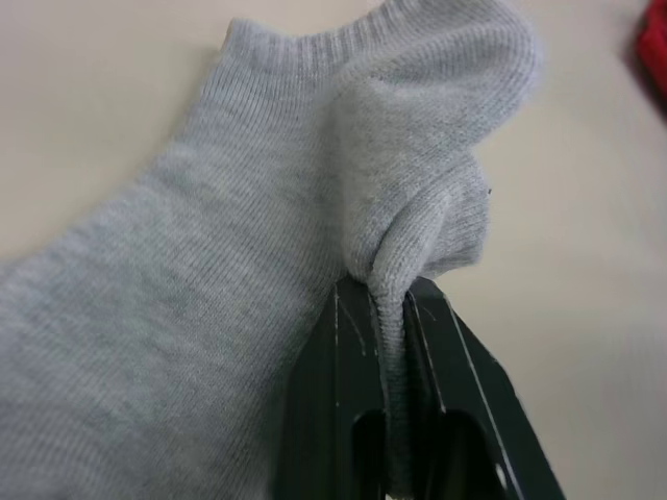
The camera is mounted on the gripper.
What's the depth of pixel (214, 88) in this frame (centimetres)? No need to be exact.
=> roughly 11 cm
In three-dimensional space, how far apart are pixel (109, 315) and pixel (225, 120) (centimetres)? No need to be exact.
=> roughly 6 cm
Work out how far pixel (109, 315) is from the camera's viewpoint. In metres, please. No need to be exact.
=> roughly 0.08 m
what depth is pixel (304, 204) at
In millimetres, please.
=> roughly 98 mm
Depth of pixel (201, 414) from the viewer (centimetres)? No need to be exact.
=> roughly 8 cm
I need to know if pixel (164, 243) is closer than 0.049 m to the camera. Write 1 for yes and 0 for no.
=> 0
